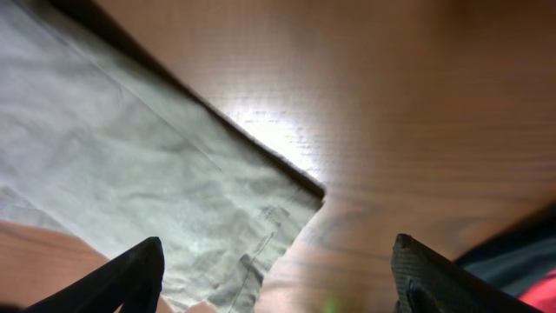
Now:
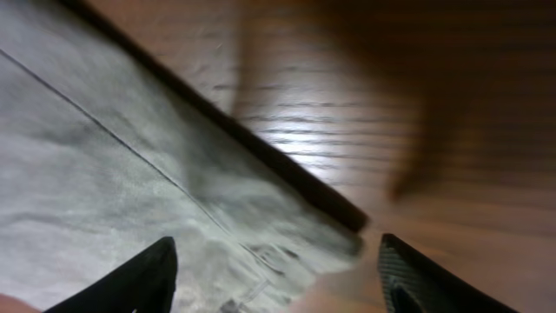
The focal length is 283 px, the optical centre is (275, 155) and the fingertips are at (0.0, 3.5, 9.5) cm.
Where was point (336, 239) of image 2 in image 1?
[307, 198]
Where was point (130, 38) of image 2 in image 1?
[205, 100]
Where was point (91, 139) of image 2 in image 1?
[184, 149]
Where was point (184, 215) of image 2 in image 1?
[225, 191]
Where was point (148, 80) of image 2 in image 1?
[214, 121]
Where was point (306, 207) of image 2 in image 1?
[291, 181]
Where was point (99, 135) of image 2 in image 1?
[189, 147]
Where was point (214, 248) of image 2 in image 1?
[239, 213]
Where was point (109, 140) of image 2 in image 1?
[193, 150]
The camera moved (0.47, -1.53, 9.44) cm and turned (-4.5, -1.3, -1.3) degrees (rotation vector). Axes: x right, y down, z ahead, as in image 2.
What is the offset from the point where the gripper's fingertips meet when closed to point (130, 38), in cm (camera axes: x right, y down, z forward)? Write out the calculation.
Match in image 1: (205, 100)
Lens distortion: small
With the camera's turn undone = (205, 100) rotated by (4.5, 1.3, 1.3) degrees = (212, 75)
Disparity in x = 212 - 130 = 82 px
Pixels from centre = 212 - 275 = -63 px
Depth = (focal length · move right - pixels from centre · move ahead) / disparity = (283 · 0.47 - (-63) · 9.44) / 82 = (133.01 - (-594.72)) / 82 = 727.73 / 82 = 8.9 cm
Right of the camera = (x - centre x) · depth / focal length = (130 - 275) · 8.9 / 283 = -4.6 cm
Down from the camera = (y - centre y) · depth / focal length = (38 - 155) · 8.9 / 283 = -3.7 cm
From the fingertips = (right, down, depth) - fingertips = (-4.6, -3.7, 8.9) - (0.0, 3.5, 9.5) = (-4.6, -7.2, -0.6) cm
Between the fingers? no
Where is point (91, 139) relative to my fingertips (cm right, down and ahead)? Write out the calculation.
Match in image 1: (184, 149)
Lens distortion: small
With the camera's turn undone = (184, 149) rotated by (4.5, 1.3, 1.3) degrees = (191, 125)
Disparity in x = 191 - 91 = 100 px
Pixels from centre = 191 - 275 = -84 px
Depth = (focal length · move right - pixels from centre · move ahead) / disparity = (283 · 0.47 - (-84) · 9.44) / 100 = (133.01 - (-792.96)) / 100 = 925.97 / 100 = 9.3 cm
Right of the camera = (x - centre x) · depth / focal length = (91 - 275) · 9.3 / 283 = -6.0 cm
Down from the camera = (y - centre y) · depth / focal length = (139 - 155) · 9.3 / 283 = -0.5 cm
From the fingertips = (right, down, depth) - fingertips = (-6.0, -0.5, 9.3) - (0.0, 3.5, 9.5) = (-6.0, -4.0, -0.2) cm
Between the fingers? no
